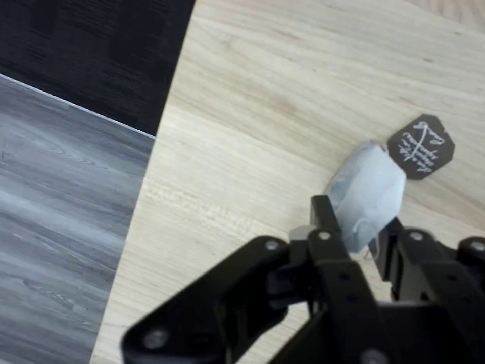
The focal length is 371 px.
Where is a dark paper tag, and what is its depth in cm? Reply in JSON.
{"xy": [421, 147], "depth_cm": 18.3}
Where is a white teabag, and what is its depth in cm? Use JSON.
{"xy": [373, 182], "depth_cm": 15.1}
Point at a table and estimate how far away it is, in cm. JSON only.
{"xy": [240, 91], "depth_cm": 18.5}
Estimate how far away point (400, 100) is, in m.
0.179
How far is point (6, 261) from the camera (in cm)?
124.5
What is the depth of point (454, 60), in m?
0.172
